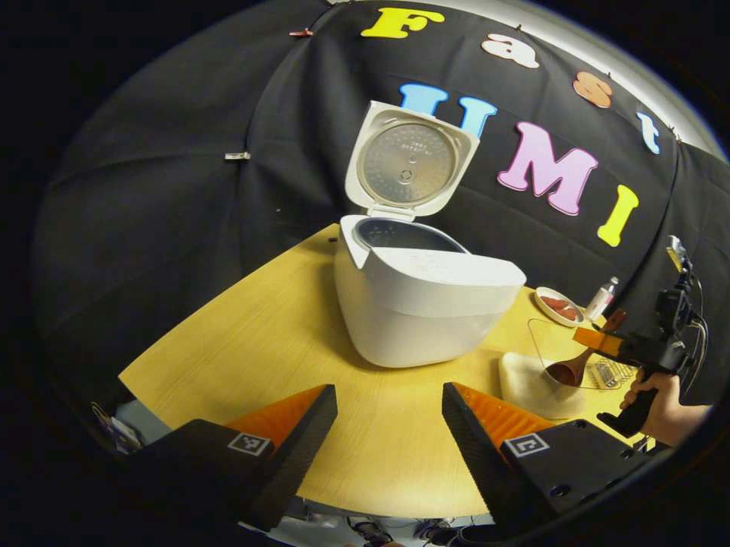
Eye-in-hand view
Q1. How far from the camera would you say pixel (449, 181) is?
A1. 46.9 centimeters

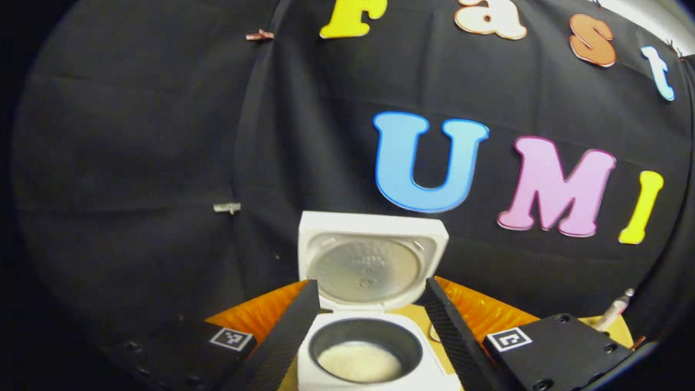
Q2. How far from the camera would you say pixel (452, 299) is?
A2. 11.5 centimeters

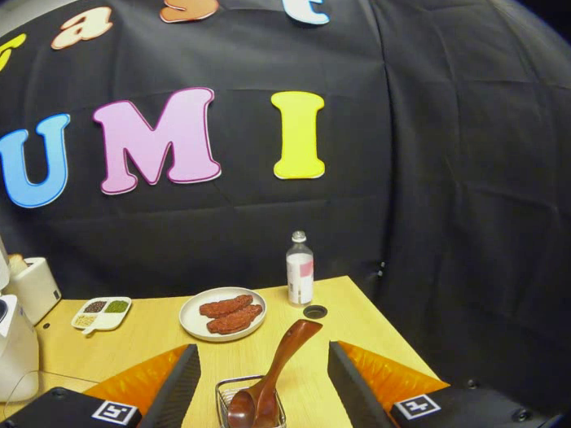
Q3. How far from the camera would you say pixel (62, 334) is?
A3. 39.2 centimeters

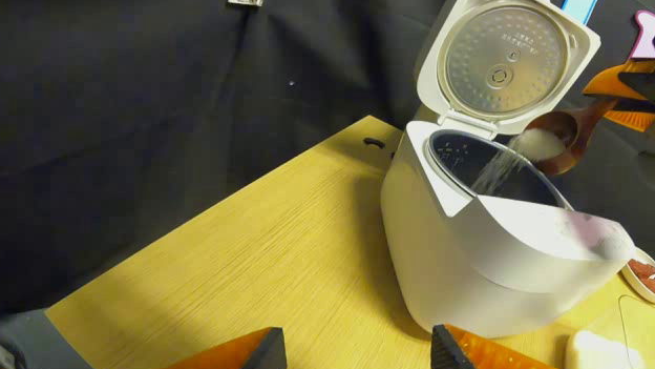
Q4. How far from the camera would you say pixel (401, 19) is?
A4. 72.6 centimeters

